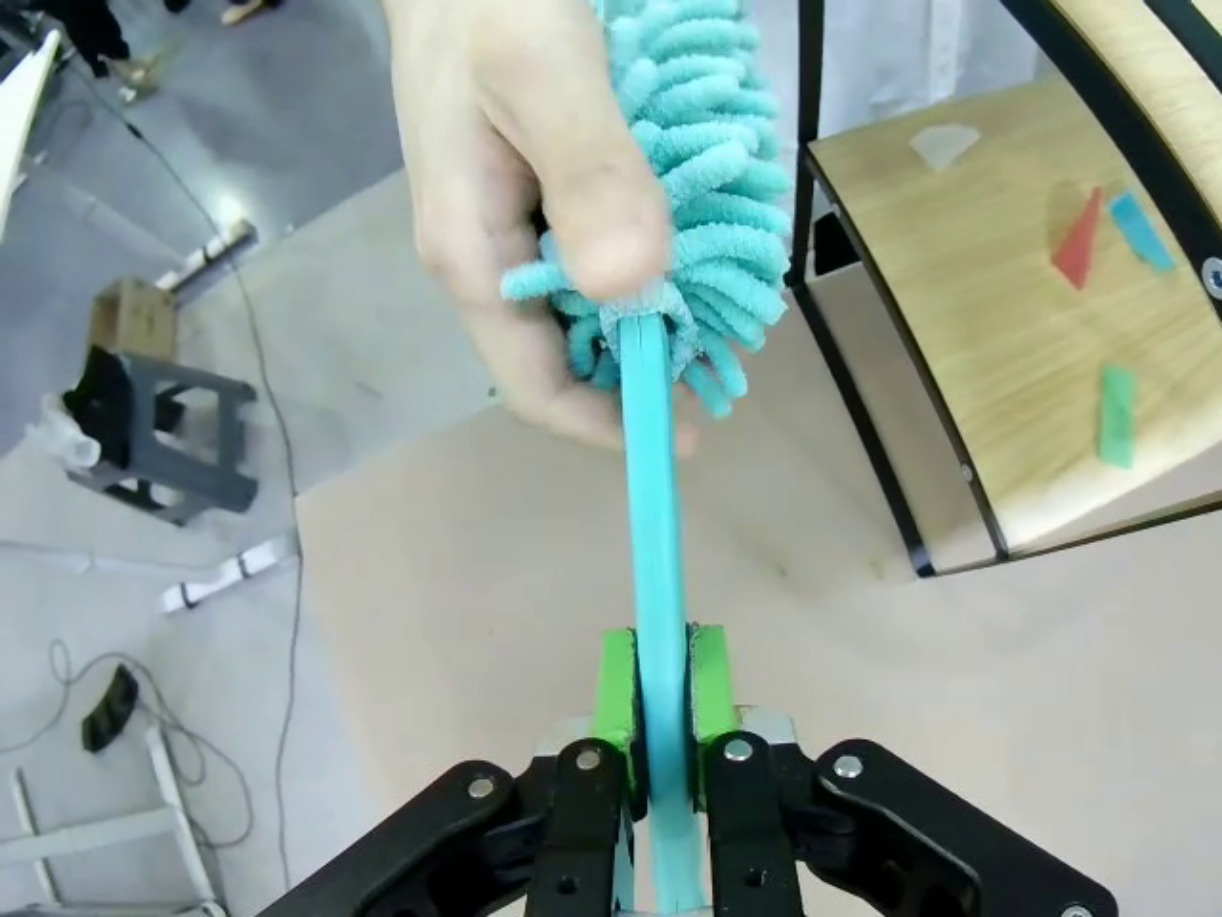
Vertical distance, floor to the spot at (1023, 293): 16.2 cm
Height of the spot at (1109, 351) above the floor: 16.2 cm
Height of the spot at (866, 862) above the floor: 32.2 cm
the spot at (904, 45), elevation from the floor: 3.0 cm
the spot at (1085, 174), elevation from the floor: 16.2 cm
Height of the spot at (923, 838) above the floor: 33.2 cm
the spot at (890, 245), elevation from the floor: 16.1 cm
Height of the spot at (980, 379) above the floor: 16.1 cm
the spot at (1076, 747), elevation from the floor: 0.0 cm
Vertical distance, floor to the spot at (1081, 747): 0.0 cm
